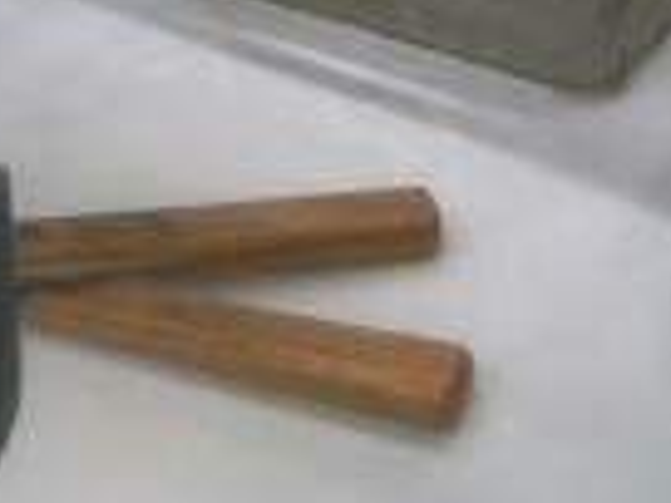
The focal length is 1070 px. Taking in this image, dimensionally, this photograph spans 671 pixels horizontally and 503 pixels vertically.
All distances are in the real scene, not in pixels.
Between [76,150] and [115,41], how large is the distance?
0.177 ft

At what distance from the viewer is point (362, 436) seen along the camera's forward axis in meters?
0.210

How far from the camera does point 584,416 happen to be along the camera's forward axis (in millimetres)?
206

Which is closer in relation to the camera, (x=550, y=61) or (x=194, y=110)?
(x=550, y=61)

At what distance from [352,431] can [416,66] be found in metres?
0.120

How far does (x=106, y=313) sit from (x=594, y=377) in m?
0.100

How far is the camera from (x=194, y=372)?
0.227 m

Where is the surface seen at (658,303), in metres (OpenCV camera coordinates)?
(0.064, 0.010, 0.223)

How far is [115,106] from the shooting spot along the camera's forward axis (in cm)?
30.2

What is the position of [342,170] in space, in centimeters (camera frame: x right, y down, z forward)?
(0.1, -2.1, 26.7)

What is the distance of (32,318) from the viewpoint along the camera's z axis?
237 millimetres

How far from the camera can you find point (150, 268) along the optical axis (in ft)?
0.764

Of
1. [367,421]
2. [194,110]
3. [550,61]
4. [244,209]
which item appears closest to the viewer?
[367,421]

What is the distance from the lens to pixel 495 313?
0.227 m

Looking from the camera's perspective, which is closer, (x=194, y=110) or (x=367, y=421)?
(x=367, y=421)

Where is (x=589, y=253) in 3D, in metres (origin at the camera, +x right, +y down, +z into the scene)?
(0.054, 0.000, 0.235)

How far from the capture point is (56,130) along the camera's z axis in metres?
0.297

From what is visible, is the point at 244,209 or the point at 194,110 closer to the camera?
the point at 244,209

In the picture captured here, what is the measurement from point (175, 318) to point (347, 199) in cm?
4.6

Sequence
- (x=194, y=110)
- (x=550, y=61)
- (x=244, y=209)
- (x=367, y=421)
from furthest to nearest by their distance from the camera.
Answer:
(x=194, y=110)
(x=550, y=61)
(x=244, y=209)
(x=367, y=421)

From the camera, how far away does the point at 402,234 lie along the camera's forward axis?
0.761ft

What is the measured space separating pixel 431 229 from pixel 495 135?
0.153 feet
